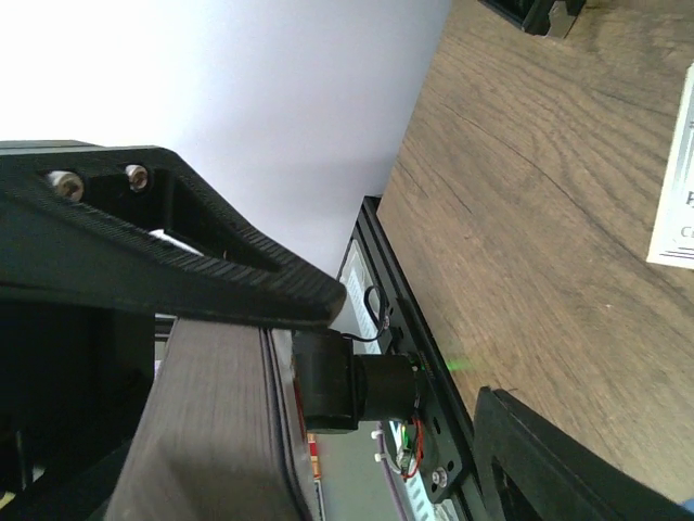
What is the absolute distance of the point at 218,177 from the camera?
0.565 meters

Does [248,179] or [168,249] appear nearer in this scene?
[168,249]

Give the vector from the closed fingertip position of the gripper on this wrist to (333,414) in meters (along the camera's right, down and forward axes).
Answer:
(-0.011, 0.090, 0.248)

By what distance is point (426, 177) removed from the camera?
0.451 m

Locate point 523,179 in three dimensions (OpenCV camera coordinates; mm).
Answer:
(131, -59, 309)

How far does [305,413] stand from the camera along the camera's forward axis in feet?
1.113

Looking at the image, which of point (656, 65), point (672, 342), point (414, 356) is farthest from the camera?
point (414, 356)

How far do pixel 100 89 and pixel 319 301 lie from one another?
19.90 inches

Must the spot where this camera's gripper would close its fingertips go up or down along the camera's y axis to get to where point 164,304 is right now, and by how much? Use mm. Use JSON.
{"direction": "up", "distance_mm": 26}

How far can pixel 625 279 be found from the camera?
226mm

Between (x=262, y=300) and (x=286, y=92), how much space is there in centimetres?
47.9

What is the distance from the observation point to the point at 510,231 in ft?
1.043

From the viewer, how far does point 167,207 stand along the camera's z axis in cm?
11.9

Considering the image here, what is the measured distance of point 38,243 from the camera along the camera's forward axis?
76 mm

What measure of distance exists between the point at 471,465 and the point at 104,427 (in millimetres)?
286

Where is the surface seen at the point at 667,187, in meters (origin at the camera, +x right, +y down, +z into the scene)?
(0.147, -0.033, 0.190)

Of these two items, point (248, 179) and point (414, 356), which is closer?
point (414, 356)

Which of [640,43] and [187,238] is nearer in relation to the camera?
[187,238]

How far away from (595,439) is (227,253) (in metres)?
0.233

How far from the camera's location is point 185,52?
0.462 metres

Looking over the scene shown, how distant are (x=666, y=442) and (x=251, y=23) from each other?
1.639 feet

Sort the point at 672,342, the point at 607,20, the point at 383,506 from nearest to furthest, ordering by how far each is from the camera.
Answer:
the point at 672,342
the point at 607,20
the point at 383,506

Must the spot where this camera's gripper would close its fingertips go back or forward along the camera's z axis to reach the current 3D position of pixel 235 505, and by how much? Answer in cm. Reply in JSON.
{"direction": "back", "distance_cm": 4.2}

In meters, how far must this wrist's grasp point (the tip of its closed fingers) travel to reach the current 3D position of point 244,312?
0.034

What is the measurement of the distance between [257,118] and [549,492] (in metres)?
0.527

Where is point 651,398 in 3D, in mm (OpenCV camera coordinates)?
(151, 68, 206)

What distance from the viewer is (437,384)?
1.249 ft
